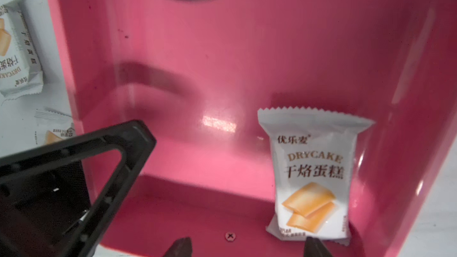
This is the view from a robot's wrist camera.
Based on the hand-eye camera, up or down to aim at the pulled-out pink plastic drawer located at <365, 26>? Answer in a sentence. Nudge it up.
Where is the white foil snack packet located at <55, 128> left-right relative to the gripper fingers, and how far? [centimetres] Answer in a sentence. It's 19.6 cm to the left.
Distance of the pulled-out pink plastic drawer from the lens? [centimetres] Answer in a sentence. It's 13.2 cm away.
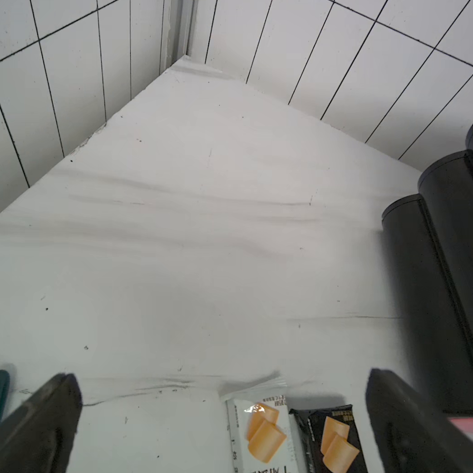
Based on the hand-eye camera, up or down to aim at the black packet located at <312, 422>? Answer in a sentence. Nudge it down.
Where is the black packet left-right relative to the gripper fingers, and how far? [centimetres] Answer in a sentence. It's 8.0 cm to the right.
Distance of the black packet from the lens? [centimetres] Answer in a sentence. It's 23.6 cm away.
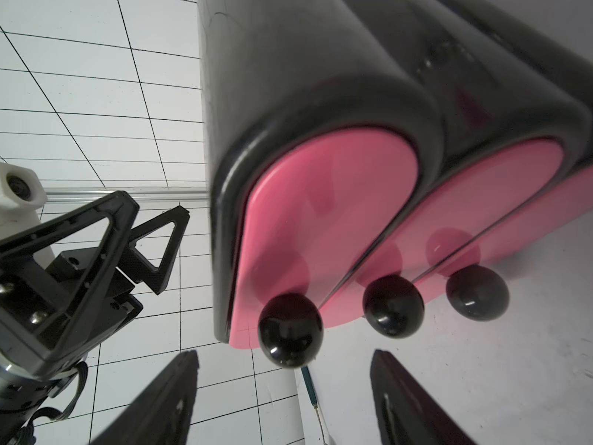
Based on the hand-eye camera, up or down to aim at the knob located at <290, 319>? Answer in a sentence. Nudge it up.
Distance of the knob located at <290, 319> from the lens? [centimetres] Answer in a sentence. It's 9.6 cm away.
